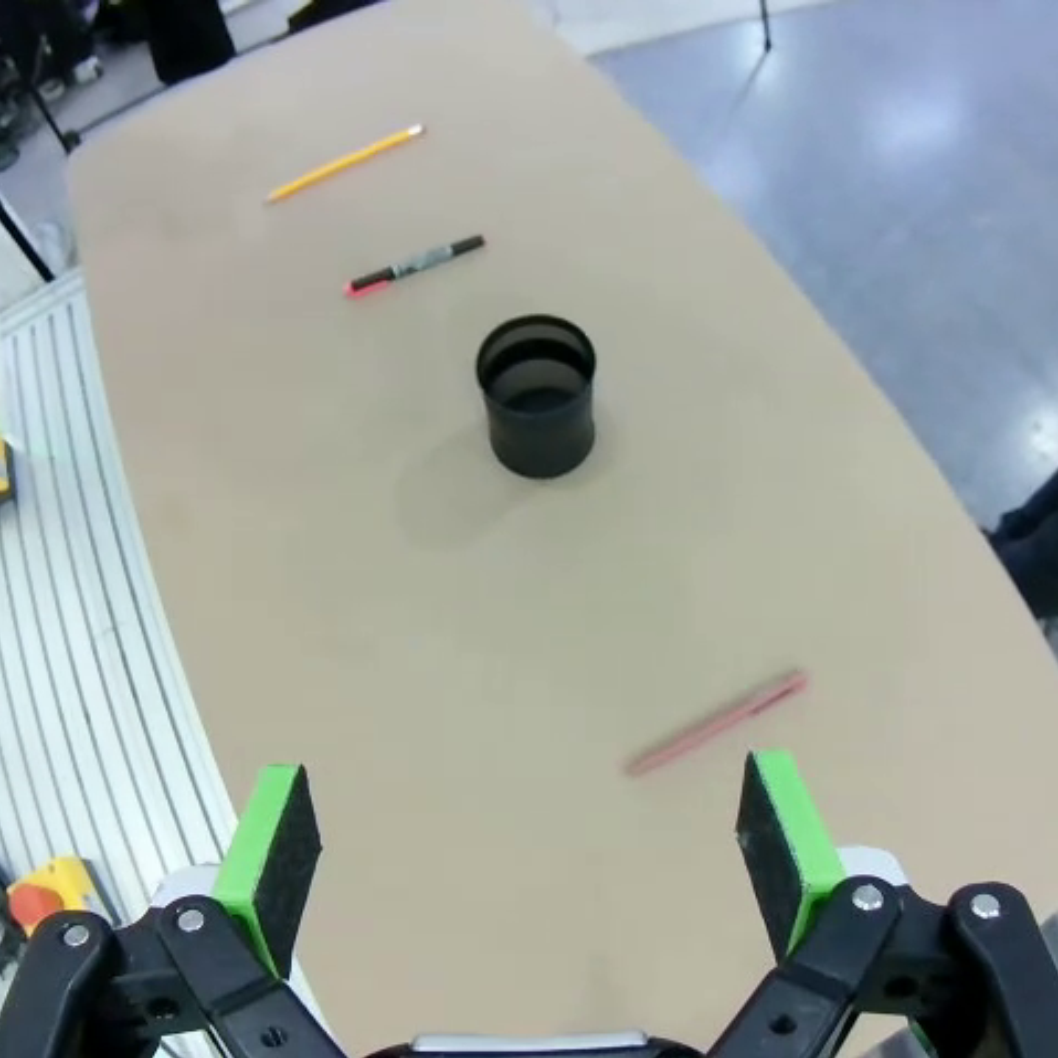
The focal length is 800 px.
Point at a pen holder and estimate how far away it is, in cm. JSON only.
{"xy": [537, 363], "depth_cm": 59.4}
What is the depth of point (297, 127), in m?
0.785
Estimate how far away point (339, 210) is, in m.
0.730
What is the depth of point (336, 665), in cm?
57.1
